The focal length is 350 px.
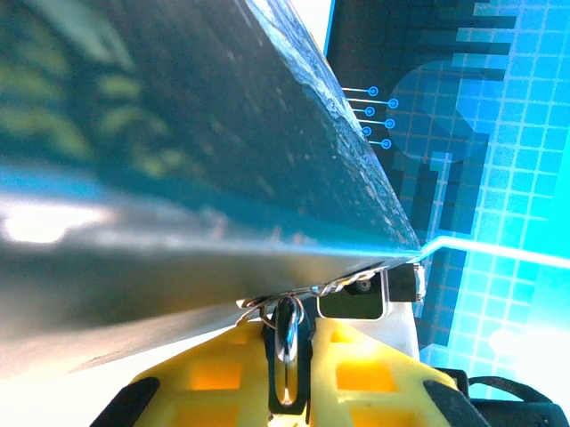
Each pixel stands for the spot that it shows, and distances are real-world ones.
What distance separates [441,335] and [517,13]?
0.559 metres

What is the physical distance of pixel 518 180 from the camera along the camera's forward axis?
57.1 centimetres

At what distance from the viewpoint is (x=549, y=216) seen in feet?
1.833

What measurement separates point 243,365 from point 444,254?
61.2 centimetres

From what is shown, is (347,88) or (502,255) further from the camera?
(347,88)

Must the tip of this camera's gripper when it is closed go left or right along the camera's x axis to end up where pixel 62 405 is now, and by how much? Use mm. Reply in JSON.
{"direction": "left", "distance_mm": 118}

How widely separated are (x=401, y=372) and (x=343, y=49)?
0.686 m

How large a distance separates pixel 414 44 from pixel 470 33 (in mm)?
91

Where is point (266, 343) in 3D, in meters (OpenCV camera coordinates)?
(-0.004, 0.029, 0.077)

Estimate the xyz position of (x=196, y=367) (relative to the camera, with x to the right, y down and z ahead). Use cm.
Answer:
(-1.7, 3.0, 6.8)

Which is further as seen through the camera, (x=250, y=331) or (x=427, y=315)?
(x=427, y=315)

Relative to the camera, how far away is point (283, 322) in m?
0.069

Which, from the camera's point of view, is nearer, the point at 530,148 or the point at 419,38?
the point at 530,148

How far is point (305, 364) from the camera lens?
7.3 cm

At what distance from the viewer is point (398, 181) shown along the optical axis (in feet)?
2.061

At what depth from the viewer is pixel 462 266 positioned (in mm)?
598

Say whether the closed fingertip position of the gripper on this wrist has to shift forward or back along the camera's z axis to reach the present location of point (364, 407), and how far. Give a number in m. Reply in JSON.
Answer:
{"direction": "back", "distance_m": 0.036}

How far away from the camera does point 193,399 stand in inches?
2.26

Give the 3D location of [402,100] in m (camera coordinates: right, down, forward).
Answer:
(0.212, -0.204, 0.624)

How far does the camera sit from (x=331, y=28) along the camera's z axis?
0.659 m

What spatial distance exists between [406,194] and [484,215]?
0.133 meters

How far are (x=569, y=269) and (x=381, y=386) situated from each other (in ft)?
2.147

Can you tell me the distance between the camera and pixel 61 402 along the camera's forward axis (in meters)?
0.178

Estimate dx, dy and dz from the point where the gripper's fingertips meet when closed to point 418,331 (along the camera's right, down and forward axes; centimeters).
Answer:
(23.8, 17.9, 52.7)

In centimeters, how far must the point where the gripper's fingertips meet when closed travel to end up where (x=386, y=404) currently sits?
4.0
